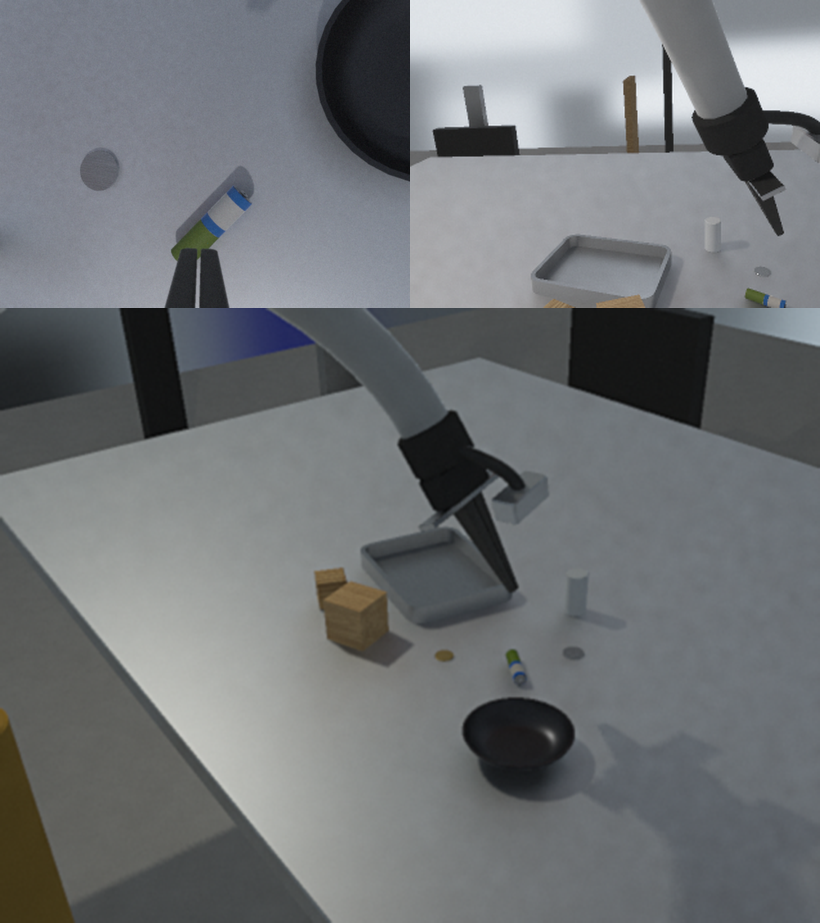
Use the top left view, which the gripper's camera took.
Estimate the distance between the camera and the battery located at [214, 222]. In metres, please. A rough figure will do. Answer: 0.20 m
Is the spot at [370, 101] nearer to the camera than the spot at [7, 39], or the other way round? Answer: the spot at [370, 101]
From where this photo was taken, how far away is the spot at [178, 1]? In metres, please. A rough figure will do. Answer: 0.23 m
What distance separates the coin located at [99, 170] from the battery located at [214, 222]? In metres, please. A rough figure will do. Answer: 0.08 m
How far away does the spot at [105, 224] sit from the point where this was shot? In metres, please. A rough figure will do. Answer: 0.23 m
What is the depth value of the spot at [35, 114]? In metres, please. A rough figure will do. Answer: 0.24 m
